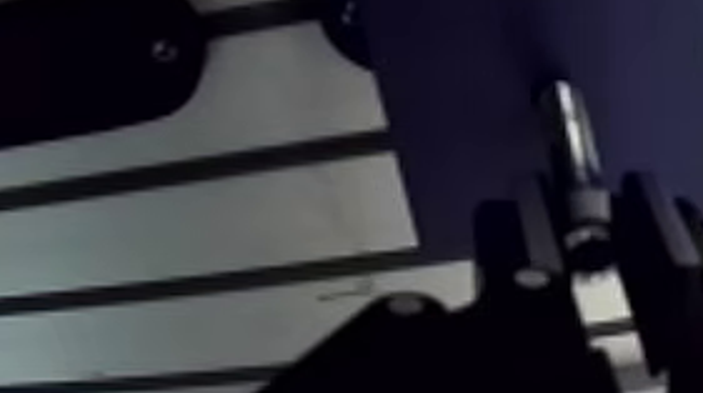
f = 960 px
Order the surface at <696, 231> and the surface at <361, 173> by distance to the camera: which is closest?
surface at <696, 231>
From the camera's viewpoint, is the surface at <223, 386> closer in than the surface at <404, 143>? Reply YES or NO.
NO
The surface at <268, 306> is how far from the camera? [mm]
352
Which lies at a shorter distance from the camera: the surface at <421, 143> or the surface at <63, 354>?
surface at <421, 143>
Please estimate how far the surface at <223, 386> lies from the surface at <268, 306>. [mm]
53
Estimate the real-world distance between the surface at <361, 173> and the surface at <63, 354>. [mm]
157
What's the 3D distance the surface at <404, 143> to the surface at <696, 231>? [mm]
79
